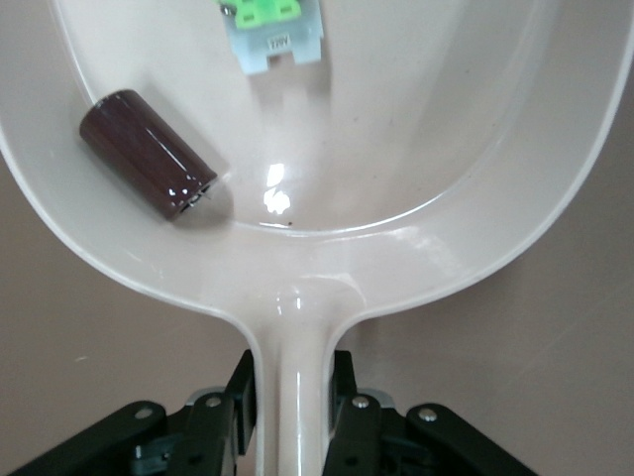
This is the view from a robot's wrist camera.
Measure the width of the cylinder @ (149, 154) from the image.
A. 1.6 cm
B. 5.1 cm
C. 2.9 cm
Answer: C
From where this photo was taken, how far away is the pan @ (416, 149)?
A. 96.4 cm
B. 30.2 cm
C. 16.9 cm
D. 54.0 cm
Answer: C
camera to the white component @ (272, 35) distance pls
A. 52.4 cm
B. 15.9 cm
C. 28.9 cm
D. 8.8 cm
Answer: B
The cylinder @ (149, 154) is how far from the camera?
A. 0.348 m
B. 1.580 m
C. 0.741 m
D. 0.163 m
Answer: D
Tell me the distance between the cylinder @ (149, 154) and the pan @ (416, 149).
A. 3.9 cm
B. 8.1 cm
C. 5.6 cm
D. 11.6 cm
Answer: D
